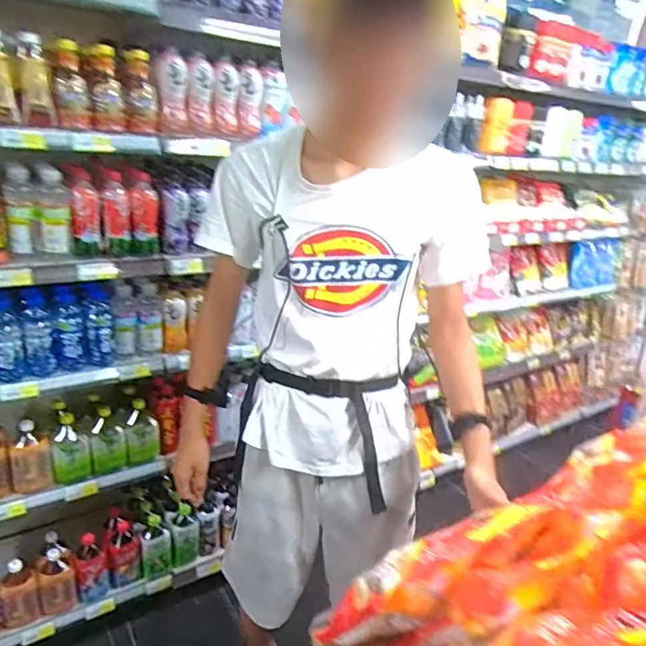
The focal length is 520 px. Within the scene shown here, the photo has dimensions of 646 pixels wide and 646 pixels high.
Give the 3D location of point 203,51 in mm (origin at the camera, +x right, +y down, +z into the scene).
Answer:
(-315, -715, 1367)

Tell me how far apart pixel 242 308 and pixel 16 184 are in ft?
2.199

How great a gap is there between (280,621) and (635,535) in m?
0.928

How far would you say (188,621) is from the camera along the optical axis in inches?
66.51

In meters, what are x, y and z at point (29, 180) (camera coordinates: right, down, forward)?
(-0.697, -0.338, 1.234)

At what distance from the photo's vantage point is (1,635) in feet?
4.930

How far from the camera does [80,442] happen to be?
1.488m

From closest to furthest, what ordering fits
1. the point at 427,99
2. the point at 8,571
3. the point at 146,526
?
the point at 427,99 < the point at 8,571 < the point at 146,526

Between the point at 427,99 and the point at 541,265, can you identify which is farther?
the point at 541,265

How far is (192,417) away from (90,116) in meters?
0.763

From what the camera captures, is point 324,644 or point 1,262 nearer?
point 324,644

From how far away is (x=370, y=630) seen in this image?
0.535 m

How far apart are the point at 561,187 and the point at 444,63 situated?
1.877 meters

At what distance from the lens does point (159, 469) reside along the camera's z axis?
1.674 meters

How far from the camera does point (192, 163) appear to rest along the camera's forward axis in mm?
1666

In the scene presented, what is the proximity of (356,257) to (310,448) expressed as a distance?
0.391 metres

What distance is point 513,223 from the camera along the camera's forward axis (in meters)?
2.287

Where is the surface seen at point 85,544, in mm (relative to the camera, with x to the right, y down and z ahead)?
(-714, 666, 1561)

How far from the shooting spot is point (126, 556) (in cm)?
166.3

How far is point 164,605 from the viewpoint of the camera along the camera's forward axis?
5.779 ft

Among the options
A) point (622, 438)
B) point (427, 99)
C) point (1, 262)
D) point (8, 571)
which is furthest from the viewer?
point (8, 571)

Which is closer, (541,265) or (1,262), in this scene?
(1,262)

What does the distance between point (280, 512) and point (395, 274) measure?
0.570m
